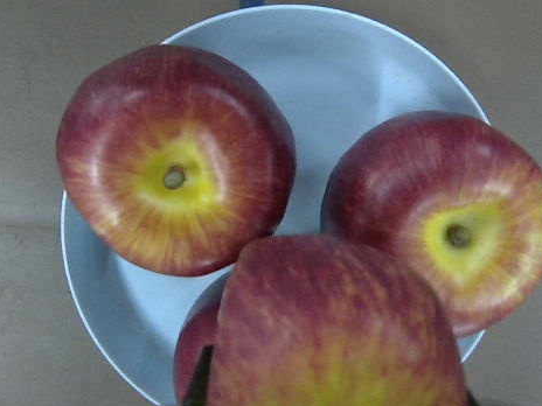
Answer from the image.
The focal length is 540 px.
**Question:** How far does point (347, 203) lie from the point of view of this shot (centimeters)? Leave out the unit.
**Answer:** 17.7

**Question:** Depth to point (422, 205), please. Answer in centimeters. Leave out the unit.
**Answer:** 16.4

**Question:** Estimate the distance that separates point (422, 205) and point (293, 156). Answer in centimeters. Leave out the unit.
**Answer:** 4.4

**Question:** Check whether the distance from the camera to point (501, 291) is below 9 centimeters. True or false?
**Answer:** False

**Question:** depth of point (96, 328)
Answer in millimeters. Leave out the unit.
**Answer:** 225

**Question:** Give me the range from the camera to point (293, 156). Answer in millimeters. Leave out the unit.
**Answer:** 177

